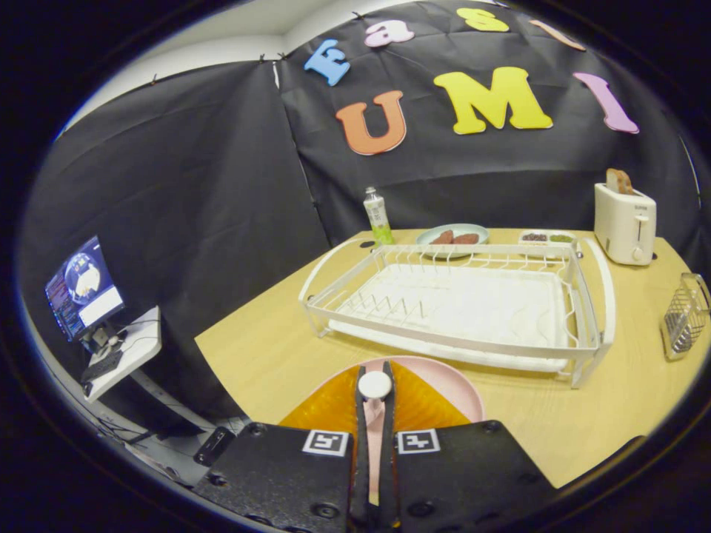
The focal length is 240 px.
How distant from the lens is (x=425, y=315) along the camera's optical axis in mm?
345

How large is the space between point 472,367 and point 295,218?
3.185 ft

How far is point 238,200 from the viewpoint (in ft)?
2.707

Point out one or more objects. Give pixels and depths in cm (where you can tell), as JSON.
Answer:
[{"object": "spoon", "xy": [375, 388]}, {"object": "small wire basket", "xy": [686, 320]}, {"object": "white toaster", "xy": [625, 221]}, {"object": "green bottle", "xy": [378, 215], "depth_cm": 66.0}, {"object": "white wire dish rack", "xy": [458, 303]}, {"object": "pink plate", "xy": [452, 386]}]

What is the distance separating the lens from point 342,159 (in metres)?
0.930

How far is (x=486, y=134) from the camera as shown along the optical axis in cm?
58.4

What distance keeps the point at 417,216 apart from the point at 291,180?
0.580 metres

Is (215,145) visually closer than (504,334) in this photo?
No

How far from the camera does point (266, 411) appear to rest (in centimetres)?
23.6

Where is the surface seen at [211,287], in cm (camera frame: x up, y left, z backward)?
(-8.5, 54.2, -77.2)

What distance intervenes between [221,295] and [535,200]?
117.8 cm

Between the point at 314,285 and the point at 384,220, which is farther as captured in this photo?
the point at 384,220

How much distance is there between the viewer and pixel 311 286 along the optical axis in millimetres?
570

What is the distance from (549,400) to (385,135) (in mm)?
992

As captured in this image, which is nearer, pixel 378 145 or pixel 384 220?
pixel 384 220

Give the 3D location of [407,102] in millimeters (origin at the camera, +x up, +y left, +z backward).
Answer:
(708, -175, -667)

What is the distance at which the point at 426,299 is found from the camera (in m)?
0.392

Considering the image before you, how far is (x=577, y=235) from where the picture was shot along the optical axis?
17.70 inches
